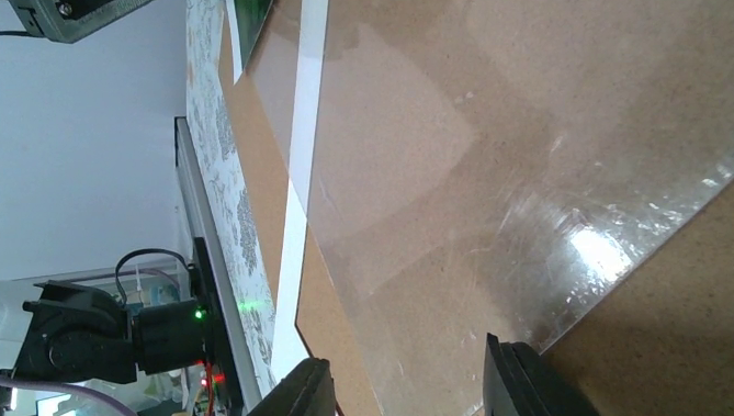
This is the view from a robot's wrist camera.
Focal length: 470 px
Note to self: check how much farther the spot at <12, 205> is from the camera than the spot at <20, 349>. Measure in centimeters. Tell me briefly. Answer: The gap is 26.7 centimetres.
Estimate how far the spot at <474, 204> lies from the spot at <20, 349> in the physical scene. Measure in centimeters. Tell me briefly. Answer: Around 42.2 centimetres.
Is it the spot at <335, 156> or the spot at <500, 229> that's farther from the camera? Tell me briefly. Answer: The spot at <335, 156> sits farther back.
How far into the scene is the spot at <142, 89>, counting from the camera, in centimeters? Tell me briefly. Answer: Somewhere near 61.2 centimetres.
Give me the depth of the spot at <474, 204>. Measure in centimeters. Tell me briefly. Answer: The spot at <474, 204> sits about 10.1 centimetres away.
